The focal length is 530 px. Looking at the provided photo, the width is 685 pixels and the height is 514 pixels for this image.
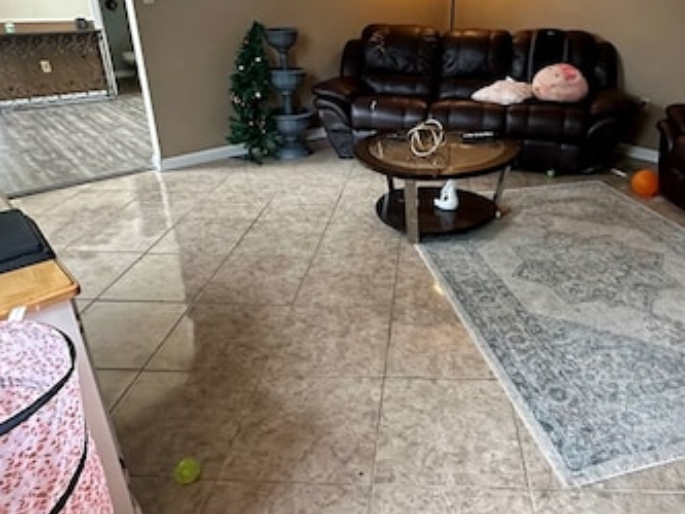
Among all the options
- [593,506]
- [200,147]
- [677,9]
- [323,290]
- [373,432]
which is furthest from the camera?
[200,147]

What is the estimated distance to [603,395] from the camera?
1.79m

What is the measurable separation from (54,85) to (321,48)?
3733 mm

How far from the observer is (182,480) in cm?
170

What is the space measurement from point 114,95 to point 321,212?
4867mm

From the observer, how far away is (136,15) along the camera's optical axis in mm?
3812

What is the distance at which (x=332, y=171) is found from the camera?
4112 mm

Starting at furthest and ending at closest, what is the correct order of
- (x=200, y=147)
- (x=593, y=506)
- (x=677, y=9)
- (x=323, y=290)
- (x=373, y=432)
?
(x=200, y=147)
(x=677, y=9)
(x=323, y=290)
(x=373, y=432)
(x=593, y=506)

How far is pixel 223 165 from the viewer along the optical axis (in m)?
4.38

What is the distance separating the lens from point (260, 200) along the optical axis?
3.65 metres

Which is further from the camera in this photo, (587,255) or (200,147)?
(200,147)

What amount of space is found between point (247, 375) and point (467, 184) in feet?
7.23

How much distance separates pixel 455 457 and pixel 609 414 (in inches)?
21.5

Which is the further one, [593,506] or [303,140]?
[303,140]

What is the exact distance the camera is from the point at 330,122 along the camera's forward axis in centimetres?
426

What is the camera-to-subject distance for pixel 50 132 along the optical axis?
5413 mm

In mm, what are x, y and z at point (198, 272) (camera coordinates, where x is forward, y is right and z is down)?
(2816, -690, 56)

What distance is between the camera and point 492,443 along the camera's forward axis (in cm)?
169

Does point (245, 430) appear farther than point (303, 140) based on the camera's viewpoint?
No

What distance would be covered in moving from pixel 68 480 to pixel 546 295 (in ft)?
6.39

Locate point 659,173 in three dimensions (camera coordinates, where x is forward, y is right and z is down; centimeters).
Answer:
(316, 206, -54)

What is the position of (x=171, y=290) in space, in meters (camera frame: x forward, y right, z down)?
(2.67, -0.77, 0.14)

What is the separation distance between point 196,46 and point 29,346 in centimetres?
354
